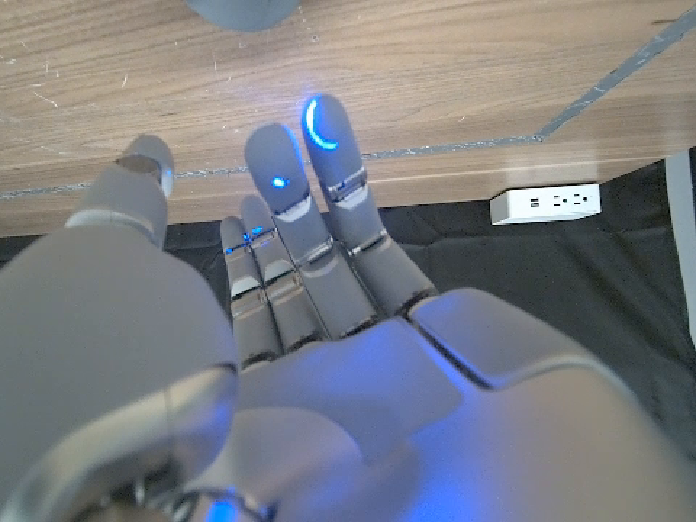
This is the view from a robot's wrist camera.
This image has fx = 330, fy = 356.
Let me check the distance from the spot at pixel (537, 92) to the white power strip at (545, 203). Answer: Roughly 34.0 cm.
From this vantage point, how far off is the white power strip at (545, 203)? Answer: Roughly 58.5 cm.
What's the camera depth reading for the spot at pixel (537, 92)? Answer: Roughly 29.1 cm.
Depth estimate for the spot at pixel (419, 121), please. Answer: Roughly 31.5 cm.
